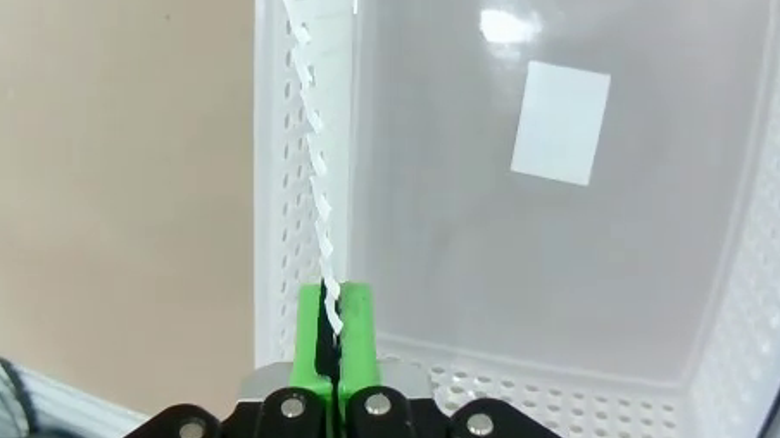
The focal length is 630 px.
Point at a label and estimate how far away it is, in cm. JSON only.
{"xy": [559, 121], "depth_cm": 25.9}
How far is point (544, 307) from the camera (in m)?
0.285
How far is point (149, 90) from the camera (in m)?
0.324
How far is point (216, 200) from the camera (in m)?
0.329
